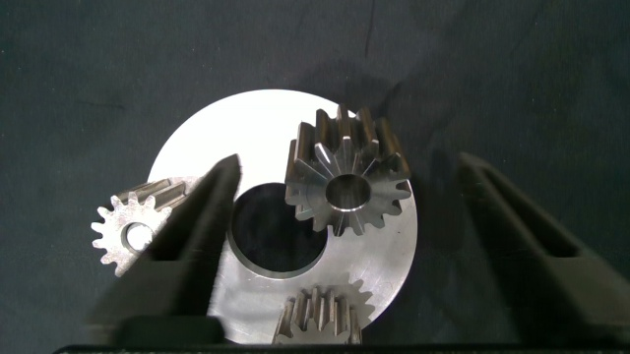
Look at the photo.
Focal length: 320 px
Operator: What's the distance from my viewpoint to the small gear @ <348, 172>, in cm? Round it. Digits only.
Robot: 11
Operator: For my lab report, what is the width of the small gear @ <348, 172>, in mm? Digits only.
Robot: 43
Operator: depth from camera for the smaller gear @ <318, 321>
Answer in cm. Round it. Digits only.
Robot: 15
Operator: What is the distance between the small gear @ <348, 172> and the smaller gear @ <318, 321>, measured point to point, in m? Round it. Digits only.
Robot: 0.08
